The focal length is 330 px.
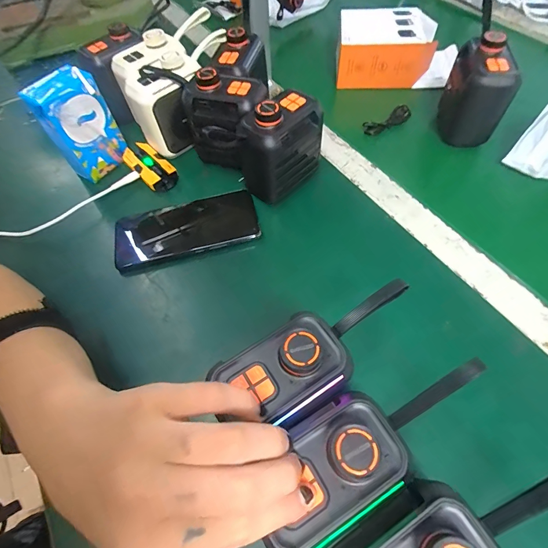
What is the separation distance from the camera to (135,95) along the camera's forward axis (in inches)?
14.40

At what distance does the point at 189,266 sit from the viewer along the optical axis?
342 millimetres

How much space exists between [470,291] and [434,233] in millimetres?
72

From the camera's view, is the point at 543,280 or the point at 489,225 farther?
the point at 489,225

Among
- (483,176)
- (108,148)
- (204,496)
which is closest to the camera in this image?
(204,496)

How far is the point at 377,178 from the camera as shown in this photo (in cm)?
39.3

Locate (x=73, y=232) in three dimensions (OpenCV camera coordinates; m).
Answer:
(-0.229, -0.047, 0.375)

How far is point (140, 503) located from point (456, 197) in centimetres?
53.1

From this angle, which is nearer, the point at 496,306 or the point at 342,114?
the point at 496,306

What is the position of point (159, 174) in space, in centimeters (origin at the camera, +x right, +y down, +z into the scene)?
(-14.0, -12.1, 39.8)

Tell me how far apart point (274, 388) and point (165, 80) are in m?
0.352

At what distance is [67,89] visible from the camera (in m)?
0.343

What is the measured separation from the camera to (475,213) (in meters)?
0.482

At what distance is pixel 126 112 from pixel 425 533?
550 mm

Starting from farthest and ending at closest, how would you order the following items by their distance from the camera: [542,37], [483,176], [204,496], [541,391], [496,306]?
[542,37] → [483,176] → [496,306] → [541,391] → [204,496]

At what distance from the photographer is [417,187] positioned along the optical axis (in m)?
0.518

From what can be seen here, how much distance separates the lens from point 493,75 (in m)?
0.350

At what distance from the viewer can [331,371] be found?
0.630 ft

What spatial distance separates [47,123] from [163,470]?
1.251ft

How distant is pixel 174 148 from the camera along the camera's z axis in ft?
1.360

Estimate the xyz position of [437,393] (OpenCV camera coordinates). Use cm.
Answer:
(8.6, 6.2, 17.2)

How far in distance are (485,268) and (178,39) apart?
449mm

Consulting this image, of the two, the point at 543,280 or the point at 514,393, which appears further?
the point at 543,280
